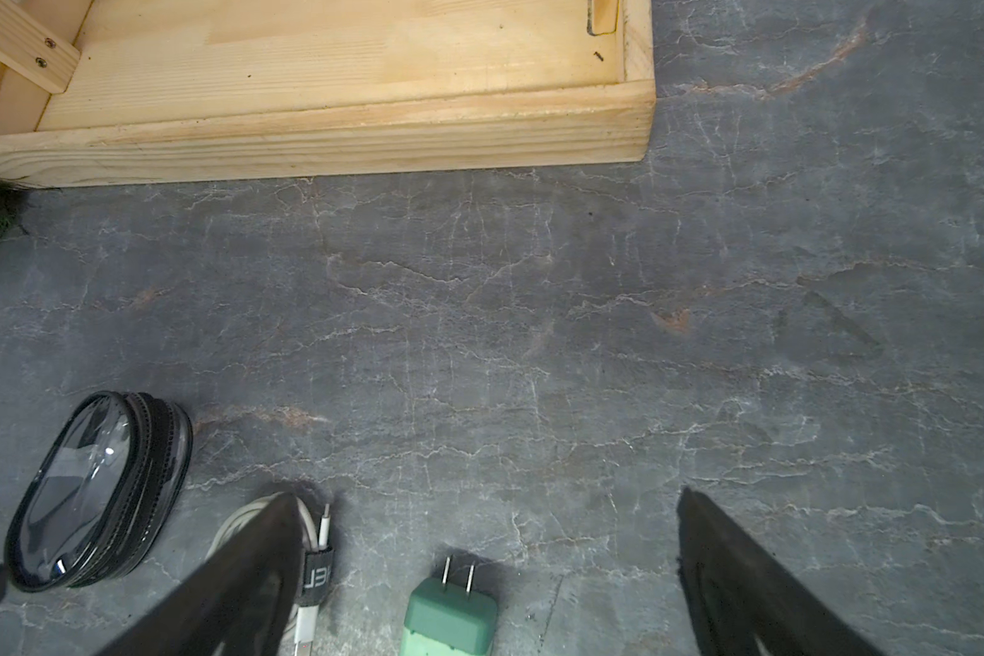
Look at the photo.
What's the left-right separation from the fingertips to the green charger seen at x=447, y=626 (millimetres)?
19 mm to the left.
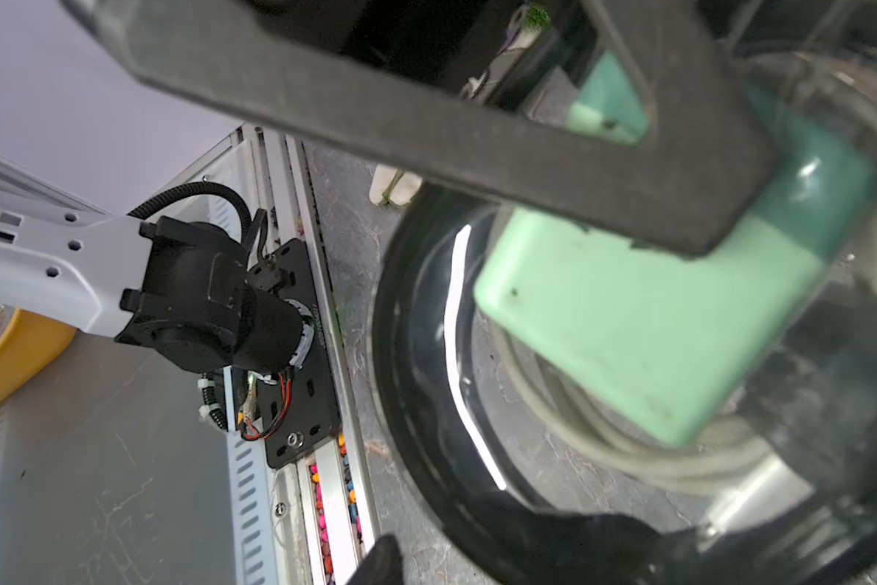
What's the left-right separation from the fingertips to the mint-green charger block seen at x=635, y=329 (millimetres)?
18 mm to the right.
